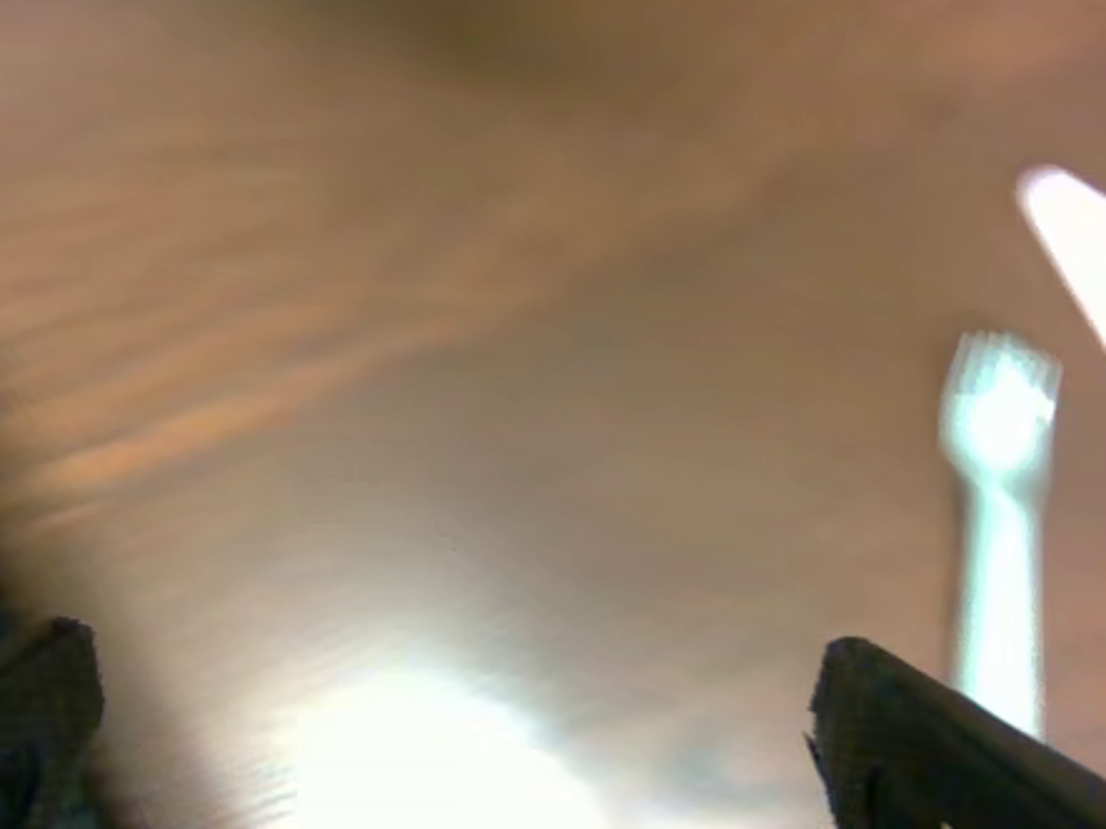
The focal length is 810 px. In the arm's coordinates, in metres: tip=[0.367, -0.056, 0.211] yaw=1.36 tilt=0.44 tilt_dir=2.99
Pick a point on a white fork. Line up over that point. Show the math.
White fork: at (1082, 225)
Spot straight below the gripper: (467, 490)
Gap right in the picture ≈ 0.232 m
Gap up in the picture ≈ 0.104 m
Picture right, in the arm's axes = (cos(yaw), sin(yaw)) = (cos(1.36), sin(1.36)) = (0.209, 0.978)
Picture up, in the arm's axes = (-sin(yaw), cos(yaw)) = (-0.978, 0.209)
Move = gap right × picture right + gap up × picture up = 0.232 × (0.209, 0.978) + 0.104 × (-0.978, 0.209) = (-0.053, 0.249) m
Target = tip + move = (0.367, -0.056) + (-0.053, 0.249) = (0.314, 0.193) m
Length of the move = √((-0.053)² + 0.249²) = 0.255 m
Lined up before moving (within 0.02 m)? 0.255 ≥ 0.02, so no
